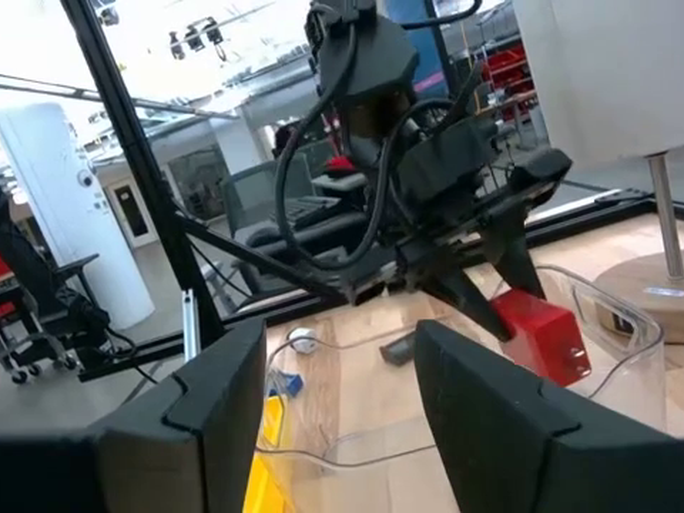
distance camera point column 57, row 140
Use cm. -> It's 397.5 cm away.
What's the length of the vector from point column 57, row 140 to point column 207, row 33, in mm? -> About 1869 mm, straight-line.
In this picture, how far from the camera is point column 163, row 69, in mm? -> Its depth is about 4631 mm.
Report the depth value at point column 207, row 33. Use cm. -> 468.4 cm, roughly.
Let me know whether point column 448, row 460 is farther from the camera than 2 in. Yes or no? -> yes
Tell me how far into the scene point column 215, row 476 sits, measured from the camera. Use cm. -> 6.4 cm.
